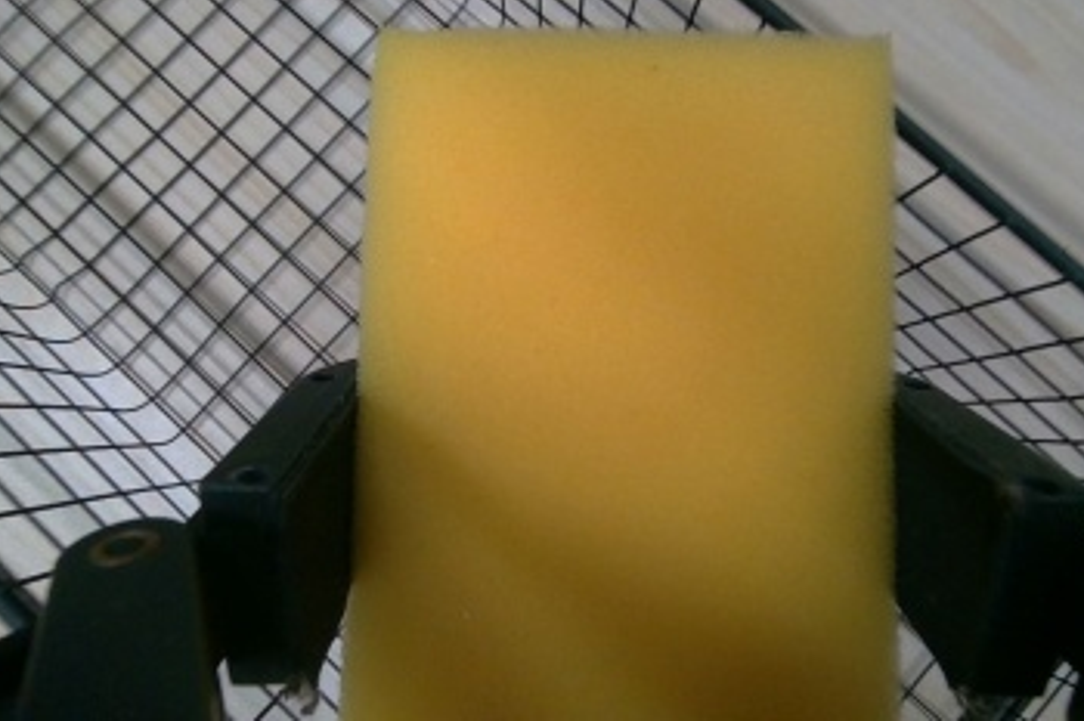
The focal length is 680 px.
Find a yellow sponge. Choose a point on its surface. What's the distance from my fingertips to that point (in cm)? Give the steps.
Where the fingertips would meet: pixel (594, 388), depth ≈ 11.2 cm
Yellow sponge: pixel (627, 382), depth ≈ 8.1 cm
Ahead = object depth - fingertip depth = 8.1 - 11.2 = -3.1 cm
Right of the fingertips ≈ 0.2 cm
Down from the fingertips ≈ -0.3 cm
Distance = sqrt(ahead^2 + right^2 + down^2) = sqrt((-3.1)^2 + 0.2^2 + (-0.3)^2) = 3.1 cm
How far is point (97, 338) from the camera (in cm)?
18.3
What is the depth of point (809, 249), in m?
0.082
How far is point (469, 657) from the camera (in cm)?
8.0
